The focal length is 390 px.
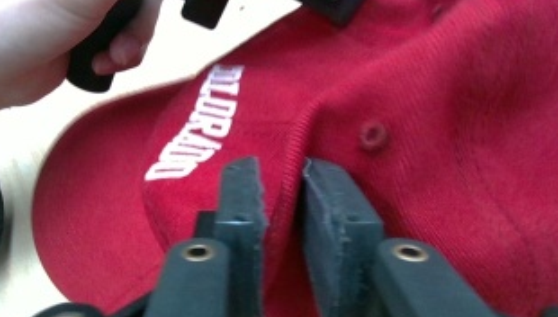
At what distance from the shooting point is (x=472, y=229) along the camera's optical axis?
9.2 centimetres

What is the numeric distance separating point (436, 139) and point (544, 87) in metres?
0.035

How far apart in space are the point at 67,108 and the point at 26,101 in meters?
0.108

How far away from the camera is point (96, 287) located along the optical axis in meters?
0.162

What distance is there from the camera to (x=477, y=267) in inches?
3.46

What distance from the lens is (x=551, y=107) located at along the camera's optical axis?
0.354 feet

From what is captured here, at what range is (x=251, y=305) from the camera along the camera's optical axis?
0.075 meters

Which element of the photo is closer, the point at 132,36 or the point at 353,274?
the point at 353,274

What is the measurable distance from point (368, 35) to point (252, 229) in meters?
0.141

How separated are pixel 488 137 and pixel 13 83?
18.4 centimetres

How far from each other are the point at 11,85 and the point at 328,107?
0.149 meters

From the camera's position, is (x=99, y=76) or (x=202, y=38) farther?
(x=202, y=38)

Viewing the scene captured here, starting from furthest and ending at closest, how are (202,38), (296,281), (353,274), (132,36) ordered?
1. (202,38)
2. (132,36)
3. (296,281)
4. (353,274)

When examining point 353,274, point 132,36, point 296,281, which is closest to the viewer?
point 353,274

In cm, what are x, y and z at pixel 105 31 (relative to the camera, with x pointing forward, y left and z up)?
(16.9, 7.8, 5.7)

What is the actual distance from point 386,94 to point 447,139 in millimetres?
19

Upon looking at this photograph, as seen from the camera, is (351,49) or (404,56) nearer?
(404,56)

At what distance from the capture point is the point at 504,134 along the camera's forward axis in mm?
105

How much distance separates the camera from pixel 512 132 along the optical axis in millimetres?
106

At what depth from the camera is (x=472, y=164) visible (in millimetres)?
101

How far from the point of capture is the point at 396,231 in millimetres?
94

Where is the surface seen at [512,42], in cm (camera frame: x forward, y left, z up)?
(10.7, -6.0, 3.0)

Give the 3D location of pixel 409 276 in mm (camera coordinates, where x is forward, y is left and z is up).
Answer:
(62, -20, -18)
